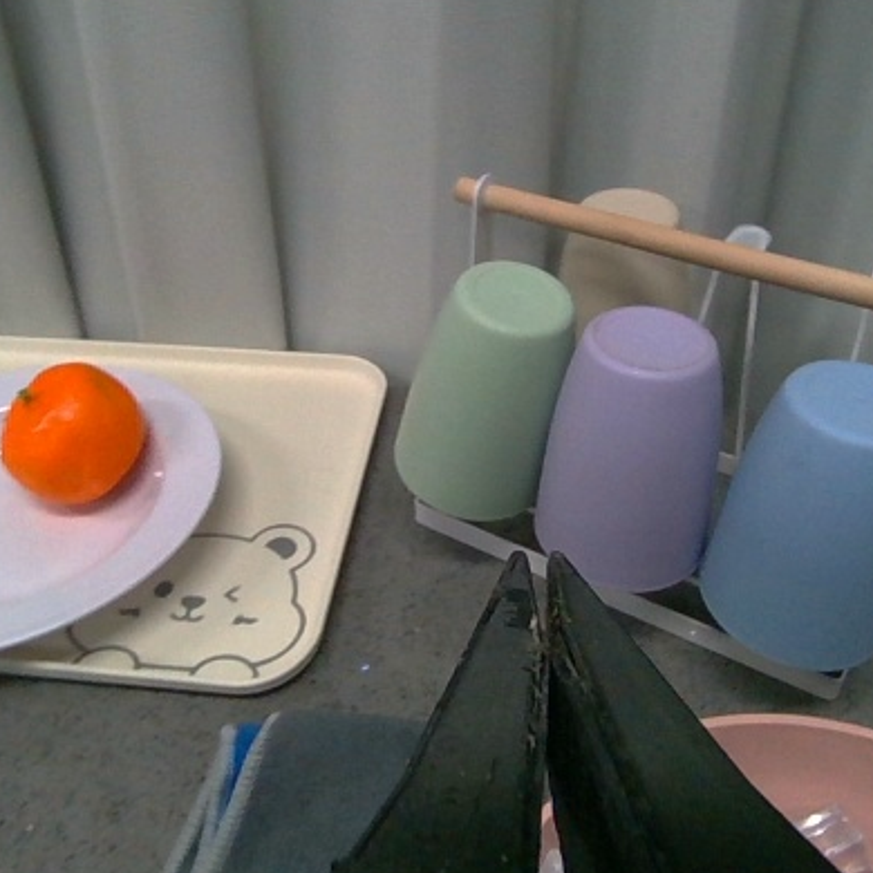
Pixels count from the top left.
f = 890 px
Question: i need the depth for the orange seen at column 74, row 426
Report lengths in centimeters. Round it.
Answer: Its depth is about 46 centimeters.

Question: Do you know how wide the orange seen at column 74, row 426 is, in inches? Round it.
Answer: Around 3 inches, I'd say.

